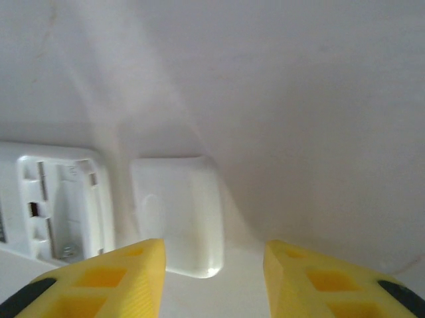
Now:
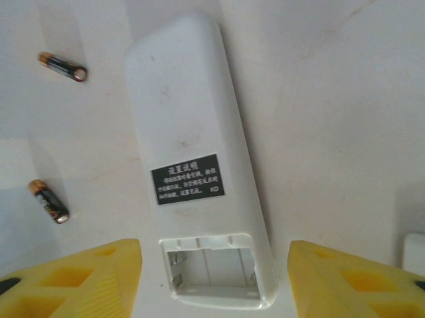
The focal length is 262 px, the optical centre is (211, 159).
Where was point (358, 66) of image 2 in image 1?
[67, 75]
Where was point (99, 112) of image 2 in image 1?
out of view
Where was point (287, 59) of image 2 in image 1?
[26, 86]
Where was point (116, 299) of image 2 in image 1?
on the gripper
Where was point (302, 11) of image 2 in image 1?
[18, 43]
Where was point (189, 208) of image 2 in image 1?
out of view
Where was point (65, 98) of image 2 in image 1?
out of view
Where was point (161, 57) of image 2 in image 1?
out of view
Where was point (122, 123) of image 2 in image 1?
out of view
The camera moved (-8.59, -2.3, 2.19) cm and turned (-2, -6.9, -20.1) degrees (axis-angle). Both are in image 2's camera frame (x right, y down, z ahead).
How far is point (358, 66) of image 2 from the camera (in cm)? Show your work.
Same point in image 1: (67, 75)
Lens distortion: small
Corrected for the turn = (67, 75) rotated by (2, 6.9, 20.1) degrees = (140, 32)
Shift in x = 140 − 358 = -218 px
Pixels from centre = 140 − 211 = -71 px
Depth = (focal length × move right − pixels from centre × move ahead) / shift = (262 × (-8.59) − (-71) × 2.19) / (-218) = (-2250.58 − (-155.49)) / (-218) = -2095.09 / (-218) = 9.6 cm
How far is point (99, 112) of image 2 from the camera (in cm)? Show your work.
Same point in image 1: out of view, so can't triangulate
Depth ≈ 16.7 cm
